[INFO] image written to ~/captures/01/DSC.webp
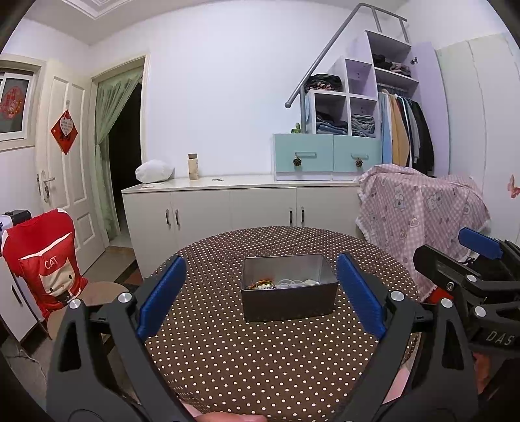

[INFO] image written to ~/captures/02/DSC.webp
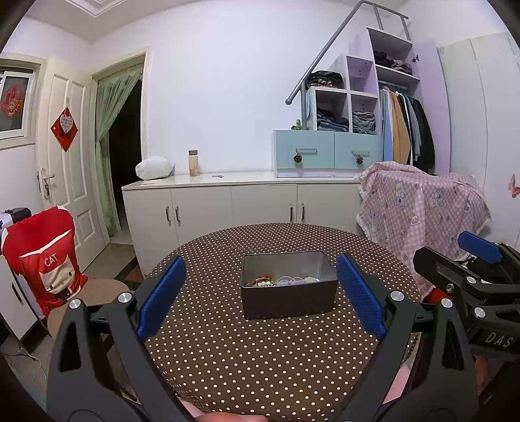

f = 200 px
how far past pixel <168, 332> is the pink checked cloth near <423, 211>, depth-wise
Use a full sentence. Compared with pixel <168, 332>, the pink checked cloth near <423, 211> is farther from the lens by 44 cm.
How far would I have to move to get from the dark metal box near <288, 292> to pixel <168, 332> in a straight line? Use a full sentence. The 3D distance between the dark metal box near <288, 292> and pixel <168, 332> comes to 19 cm.
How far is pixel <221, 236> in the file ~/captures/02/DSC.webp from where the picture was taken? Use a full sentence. The z-distance from the camera to pixel <221, 236> in the file ~/captures/02/DSC.webp is 56 cm.
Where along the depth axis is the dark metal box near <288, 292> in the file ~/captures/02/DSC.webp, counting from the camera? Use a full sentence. In camera coordinates, the dark metal box near <288, 292> in the file ~/captures/02/DSC.webp has a depth of 25 cm.
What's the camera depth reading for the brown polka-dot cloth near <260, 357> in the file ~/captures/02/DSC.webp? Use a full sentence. The distance from the camera to the brown polka-dot cloth near <260, 357> in the file ~/captures/02/DSC.webp is 20 cm.
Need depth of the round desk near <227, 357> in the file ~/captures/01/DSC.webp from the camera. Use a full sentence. The round desk near <227, 357> in the file ~/captures/01/DSC.webp appears at a camera distance of 20 cm.
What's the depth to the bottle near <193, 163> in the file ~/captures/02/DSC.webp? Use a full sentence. Along the camera's viewing axis, the bottle near <193, 163> in the file ~/captures/02/DSC.webp is 140 cm out.
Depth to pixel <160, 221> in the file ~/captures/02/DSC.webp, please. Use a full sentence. Measured from the camera, pixel <160, 221> in the file ~/captures/02/DSC.webp is 116 cm away.
